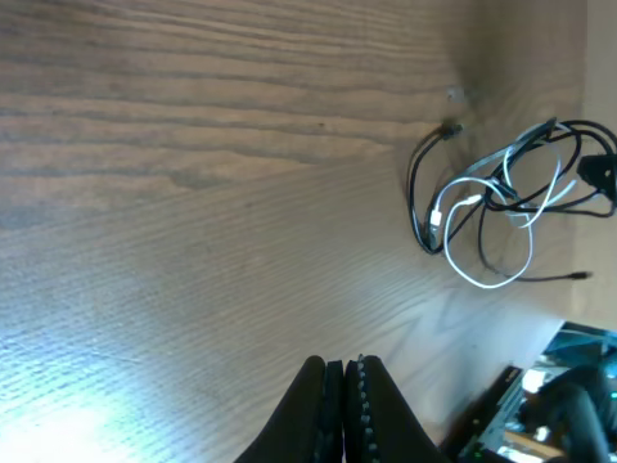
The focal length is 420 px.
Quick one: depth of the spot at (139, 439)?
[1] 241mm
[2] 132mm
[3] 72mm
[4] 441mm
[1] 241mm
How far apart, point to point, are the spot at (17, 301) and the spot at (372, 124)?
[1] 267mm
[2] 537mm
[1] 267mm
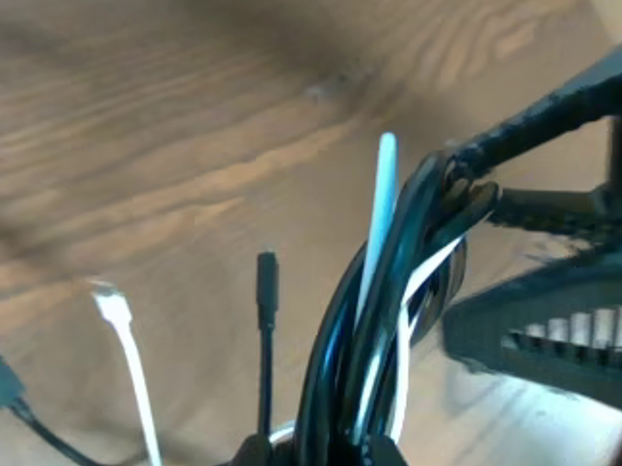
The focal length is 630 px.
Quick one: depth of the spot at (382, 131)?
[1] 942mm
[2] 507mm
[2] 507mm
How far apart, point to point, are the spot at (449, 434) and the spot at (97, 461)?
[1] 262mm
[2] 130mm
[1] 262mm
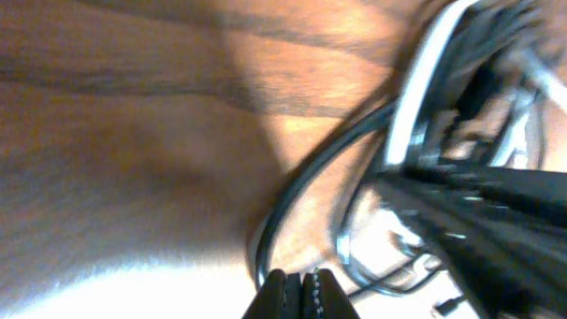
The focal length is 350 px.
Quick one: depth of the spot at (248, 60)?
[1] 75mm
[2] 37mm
[1] 75mm
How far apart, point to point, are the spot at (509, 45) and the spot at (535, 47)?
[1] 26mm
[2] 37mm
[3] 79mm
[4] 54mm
[4] 54mm
